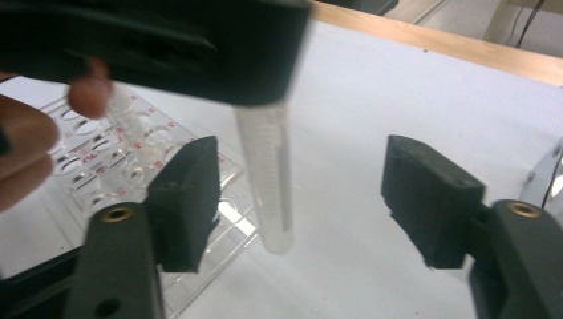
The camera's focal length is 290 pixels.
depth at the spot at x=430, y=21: 1.802 meters.
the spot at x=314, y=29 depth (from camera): 0.403 meters.
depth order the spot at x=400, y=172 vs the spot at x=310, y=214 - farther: The spot at x=310, y=214.
